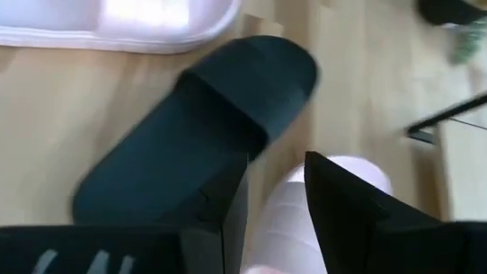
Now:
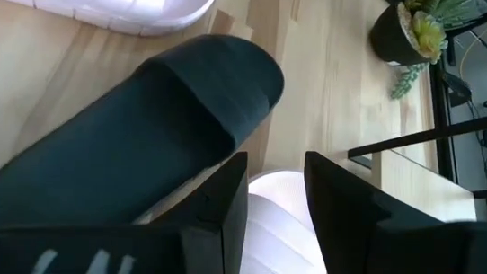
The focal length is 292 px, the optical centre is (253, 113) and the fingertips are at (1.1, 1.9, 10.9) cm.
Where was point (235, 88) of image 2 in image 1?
[265, 85]
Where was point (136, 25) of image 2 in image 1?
[170, 45]
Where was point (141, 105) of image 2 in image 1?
[183, 114]
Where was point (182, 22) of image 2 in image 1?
[211, 33]
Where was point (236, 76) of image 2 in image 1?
[265, 73]
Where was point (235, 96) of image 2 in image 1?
[267, 93]
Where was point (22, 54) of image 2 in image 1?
[87, 88]
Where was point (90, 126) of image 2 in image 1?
[144, 137]
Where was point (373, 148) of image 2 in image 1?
[431, 121]
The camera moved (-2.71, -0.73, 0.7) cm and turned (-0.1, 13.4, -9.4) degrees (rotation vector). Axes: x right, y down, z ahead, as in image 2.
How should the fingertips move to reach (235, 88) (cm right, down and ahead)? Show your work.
Same point in image 1: (265, 85)
Lens distortion: small
With the camera's turn undone = (265, 85) rotated by (0.1, -13.4, 9.4) degrees = (201, 81)
Parallax in x = 201 − 235 = -34 px
Pixels from centre = 201 − 253 = -52 px
Depth = (focal length × move right − pixels from centre × move ahead) ÷ parallax = (292 × (-2.71) − (-52) × 0.7) ÷ (-34) = (-791.32 − (-36.4)) ÷ (-34) = -754.92 ÷ (-34) = 22.2 cm
Right of the camera = (x − centre x) × depth ÷ focal length = (235 − 253) × 22.2 ÷ 292 = -1.4 cm
Down from the camera = (y − centre y) × depth ÷ focal length = (88 − 113) × 22.2 ÷ 292 = -1.9 cm
Offset = (right, down, depth) − fingertips = (-1.4, -1.9, 22.2) − (1.1, 1.9, 10.9) = (-2.5, -3.8, 11.3) cm
Is that point where the fingertips would close? no
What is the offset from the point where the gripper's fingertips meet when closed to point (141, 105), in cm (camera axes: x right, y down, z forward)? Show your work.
Same point in image 1: (183, 114)
Lens distortion: small
With the camera's turn undone = (183, 114) rotated by (0.1, -13.4, 9.4) degrees = (106, 95)
Parallax in x = 106 − 141 = -35 px
Pixels from centre = 106 − 253 = -147 px
Depth = (focal length × move right − pixels from centre × move ahead) ÷ parallax = (292 × (-2.71) − (-147) × 0.7) ÷ (-35) = (-791.32 − (-102.9)) ÷ (-35) = -688.42 ÷ (-35) = 19.7 cm
Right of the camera = (x − centre x) × depth ÷ focal length = (141 − 253) × 19.7 ÷ 292 = -7.6 cm
Down from the camera = (y − centre y) × depth ÷ focal length = (105 − 113) × 19.7 ÷ 292 = -0.5 cm
Offset = (right, down, depth) − fingertips = (-7.6, -0.5, 19.7) − (1.1, 1.9, 10.9) = (-8.7, -2.4, 8.8) cm
Is that point where the fingertips would close? no
